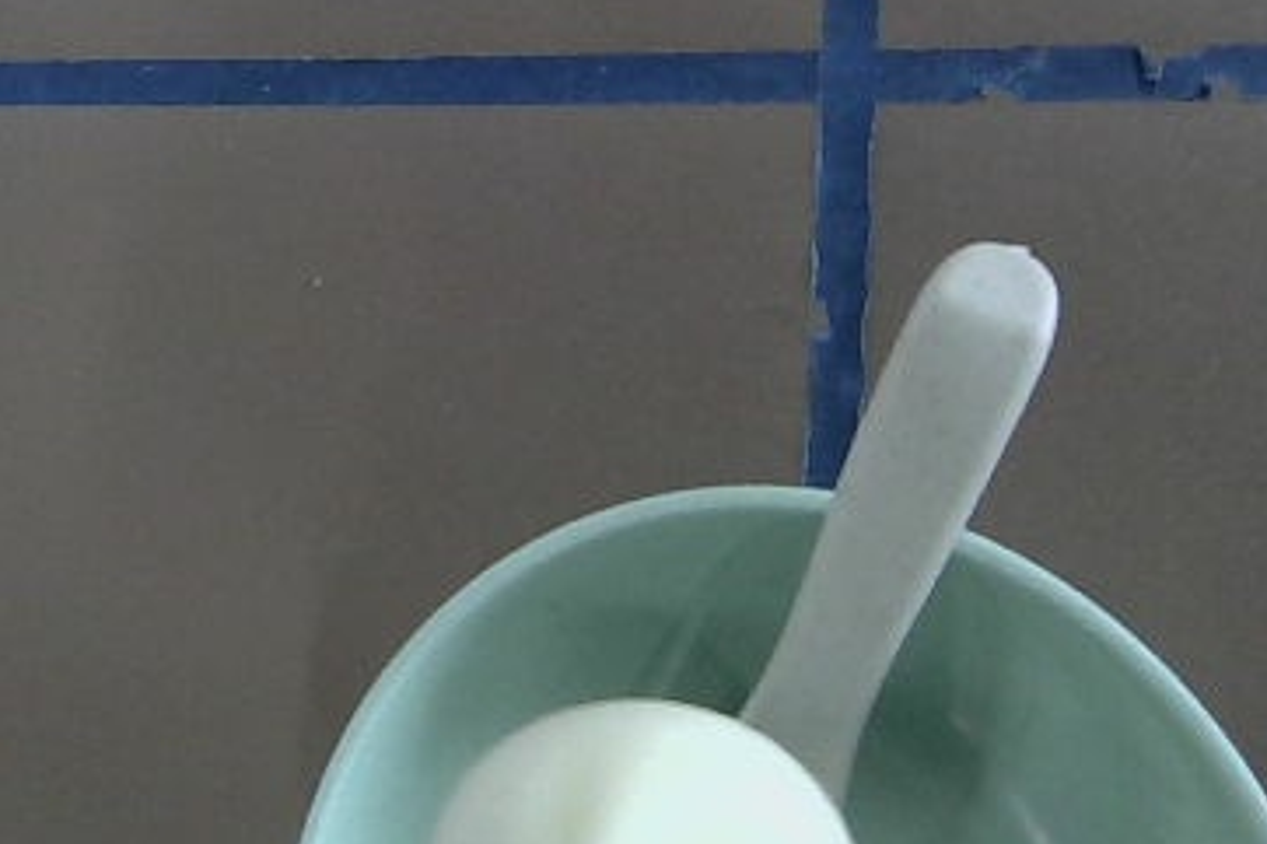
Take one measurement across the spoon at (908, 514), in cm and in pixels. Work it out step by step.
Actual size ~ 1.7 cm
Edges: (837, 481), (957, 537)
Size in the image = sqrt((957 - 837)**2 + (537 - 481)**2) = 132 px
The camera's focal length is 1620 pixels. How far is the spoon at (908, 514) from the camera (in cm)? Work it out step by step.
Depth = focal length * actual size / size in the image = 1620 * 1.7 / 132 = 20.9 cm
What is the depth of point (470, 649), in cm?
23.6
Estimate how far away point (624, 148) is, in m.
0.300
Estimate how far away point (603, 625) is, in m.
0.242
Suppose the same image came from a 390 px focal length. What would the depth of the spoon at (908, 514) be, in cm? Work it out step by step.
Depth = focal length * actual size / size in the image = 390 * 1.7 / 132 = 5.0 cm
